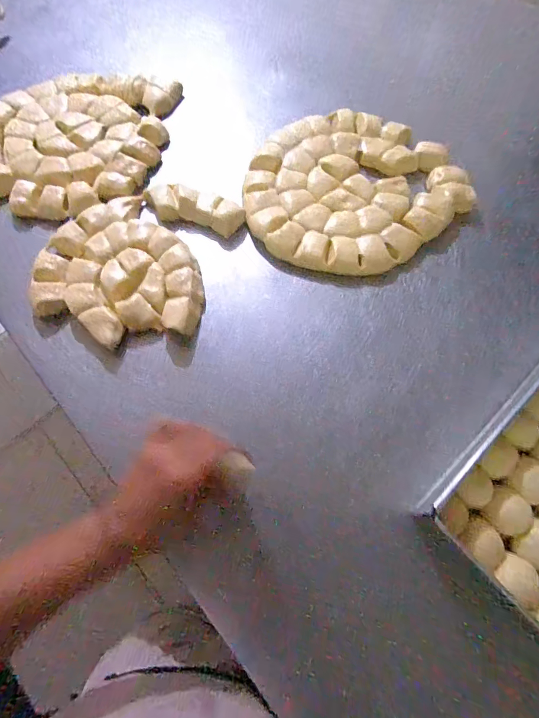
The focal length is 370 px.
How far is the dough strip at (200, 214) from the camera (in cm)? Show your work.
Opposite edges: (144, 195), (245, 222)
Real span ≈ 14.5 cm
Span in the image = √((245 - 144)² + (222 - 195)²) = 105 px
Distance = focal length · real span / span in the image = 370 · 14.5 / 105 = 51.1 cm
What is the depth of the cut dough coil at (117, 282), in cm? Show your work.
Opposite edges: (29, 285), (203, 285)
Real span ≈ 22.5 cm
Span in the image = 203 - 29 = 174 px
Distance = focal length · real span / span in the image = 370 · 22.5 / 174 = 47.8 cm
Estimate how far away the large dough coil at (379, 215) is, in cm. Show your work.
Opposite edges: (242, 196), (477, 196)
Real span ≈ 33.7 cm
Span in the image = 477 - 242 = 235 px
Distance = focal length · real span / span in the image = 370 · 33.7 / 235 = 53.1 cm
